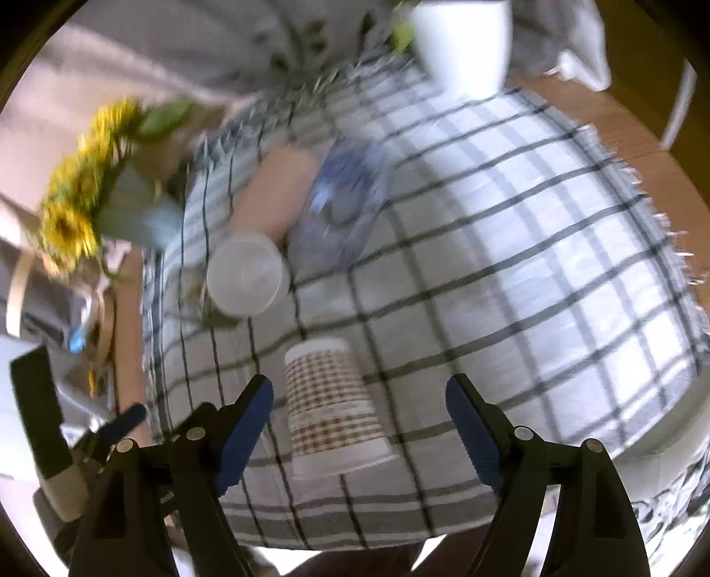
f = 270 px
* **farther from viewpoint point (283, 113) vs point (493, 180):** Point (283, 113).
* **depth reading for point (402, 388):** 202 mm.
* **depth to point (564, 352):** 165 mm.
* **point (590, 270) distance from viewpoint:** 171 mm.
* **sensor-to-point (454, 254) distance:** 219 mm.
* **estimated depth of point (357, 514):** 179 mm.
